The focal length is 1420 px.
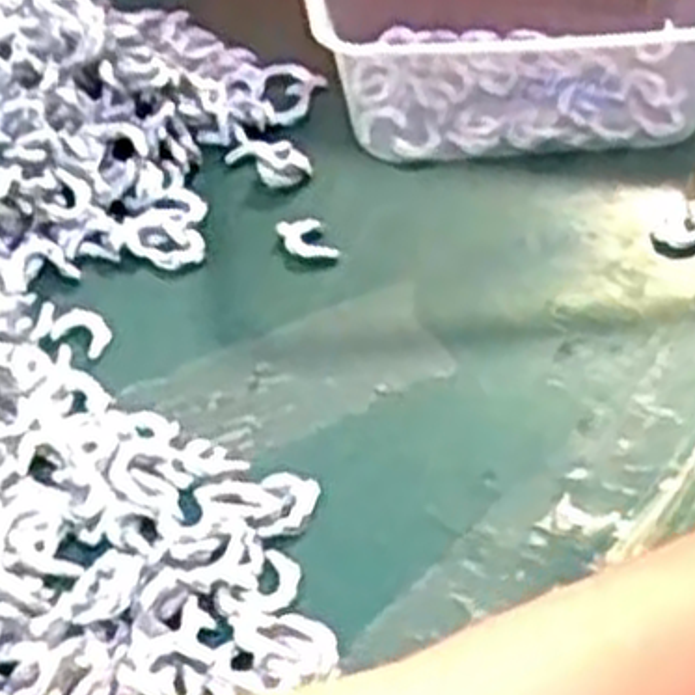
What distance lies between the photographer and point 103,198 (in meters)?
0.472

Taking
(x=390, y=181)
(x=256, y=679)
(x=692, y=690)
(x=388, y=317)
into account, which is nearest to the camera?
(x=692, y=690)

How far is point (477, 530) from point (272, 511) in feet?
0.184

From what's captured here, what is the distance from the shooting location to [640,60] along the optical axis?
1.738 ft

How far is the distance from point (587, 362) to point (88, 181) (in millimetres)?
173

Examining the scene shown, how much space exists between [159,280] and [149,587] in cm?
12.6

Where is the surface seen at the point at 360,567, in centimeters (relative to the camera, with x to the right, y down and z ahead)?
(0.4, 5.8, 37.8)

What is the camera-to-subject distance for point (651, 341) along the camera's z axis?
438 millimetres

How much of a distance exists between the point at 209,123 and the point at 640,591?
281 millimetres

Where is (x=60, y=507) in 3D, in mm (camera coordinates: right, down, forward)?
(-76, 42, 382)

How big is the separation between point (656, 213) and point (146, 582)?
0.220m

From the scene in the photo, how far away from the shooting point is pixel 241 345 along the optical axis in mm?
437

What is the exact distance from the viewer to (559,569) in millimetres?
380

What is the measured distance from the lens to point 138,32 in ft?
1.677

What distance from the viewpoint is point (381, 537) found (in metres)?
0.386

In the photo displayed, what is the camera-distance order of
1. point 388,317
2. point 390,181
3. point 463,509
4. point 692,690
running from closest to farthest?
point 692,690
point 463,509
point 388,317
point 390,181

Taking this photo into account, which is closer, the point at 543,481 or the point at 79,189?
the point at 543,481

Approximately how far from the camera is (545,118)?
0.505 m

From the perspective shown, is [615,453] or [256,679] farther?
[615,453]

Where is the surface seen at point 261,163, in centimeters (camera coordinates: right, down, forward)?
(-2.9, -6.3, 48.8)

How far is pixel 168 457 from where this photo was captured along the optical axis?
397 mm

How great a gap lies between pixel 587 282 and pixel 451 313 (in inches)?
1.83
